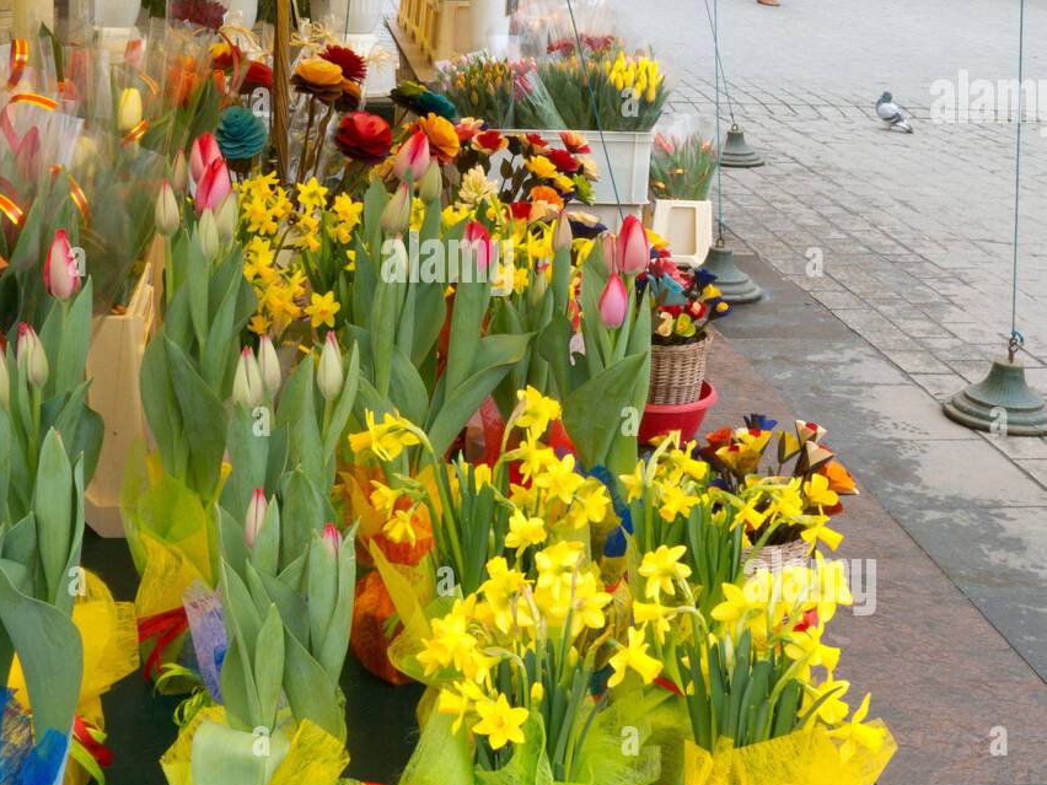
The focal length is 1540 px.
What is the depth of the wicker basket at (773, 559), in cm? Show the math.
Opposite edges: (745, 563), (810, 552)
True span ≈ 10.7 cm
Span in the image = √((810 - 745)² + (563 - 552)²) = 66 px
Distance from the camera = focal length · true span / span in the image = 1540 · 10.7 / 66 = 249.7 cm
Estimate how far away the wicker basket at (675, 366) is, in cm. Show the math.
Opposite edges: (679, 343), (679, 406)
True span ≈ 13.8 cm
Span in the image = 406 - 343 = 63 px
Distance from the camera = focal length · true span / span in the image = 1540 · 13.8 / 63 = 337.3 cm
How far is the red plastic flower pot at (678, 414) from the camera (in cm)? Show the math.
Opposite edges: (639, 430), (717, 398)
True span ≈ 18.0 cm
Span in the image = √((717 - 639)² + (430 - 398)²) = 84 px
Distance from the camera = focal length · true span / span in the image = 1540 · 18.0 / 84 = 330.0 cm
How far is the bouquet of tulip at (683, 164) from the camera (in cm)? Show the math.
Opposite edges: (684, 116), (684, 200)
True span ≈ 32.0 cm
Span in the image = 200 - 116 = 84 px
Distance from the camera = focal length · true span / span in the image = 1540 · 32.0 / 84 = 586.7 cm
